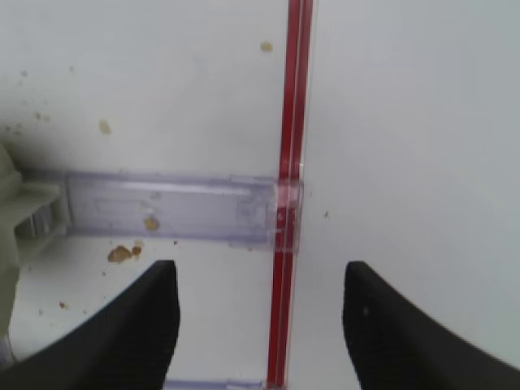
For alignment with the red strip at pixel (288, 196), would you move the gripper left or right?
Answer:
right
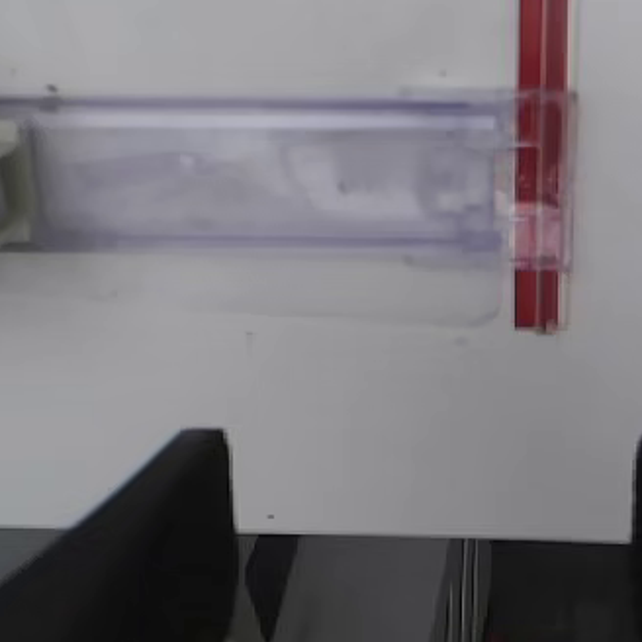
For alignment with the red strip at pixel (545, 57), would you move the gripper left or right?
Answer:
right
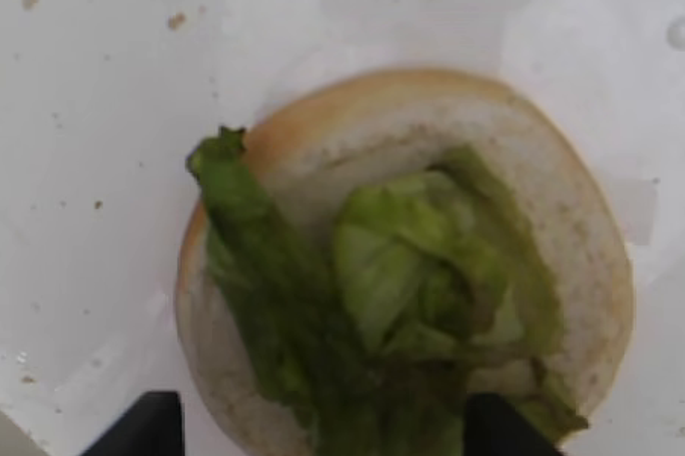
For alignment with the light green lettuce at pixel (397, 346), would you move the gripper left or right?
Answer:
right
